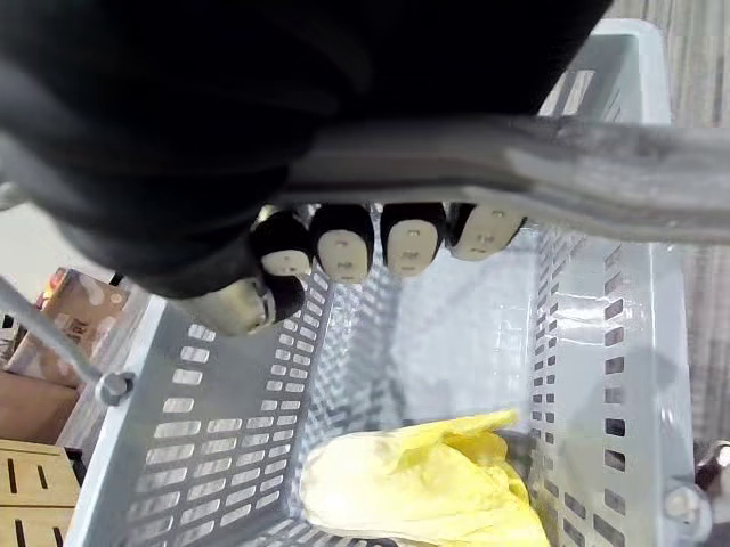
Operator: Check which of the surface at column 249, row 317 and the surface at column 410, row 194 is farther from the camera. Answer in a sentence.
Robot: The surface at column 249, row 317 is deeper.
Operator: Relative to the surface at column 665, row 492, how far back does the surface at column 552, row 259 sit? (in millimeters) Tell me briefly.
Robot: by 173 mm
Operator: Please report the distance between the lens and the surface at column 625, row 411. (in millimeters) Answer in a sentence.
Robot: The surface at column 625, row 411 sits about 136 mm away.
